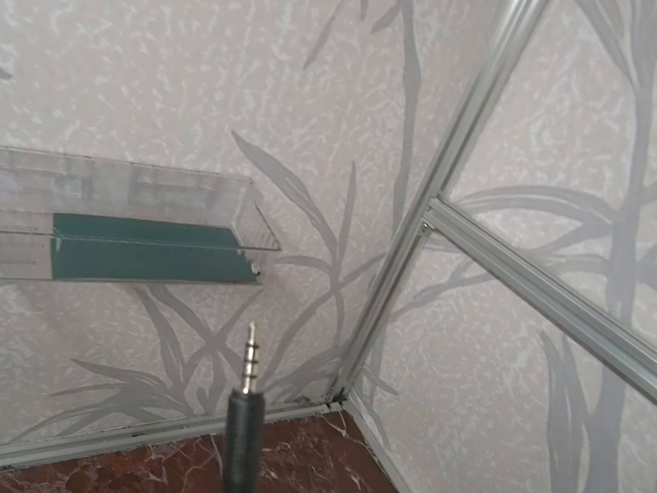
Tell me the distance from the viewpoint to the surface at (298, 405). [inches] 33.3 inches.
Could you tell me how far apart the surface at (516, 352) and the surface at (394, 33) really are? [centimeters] 41.2 centimeters.
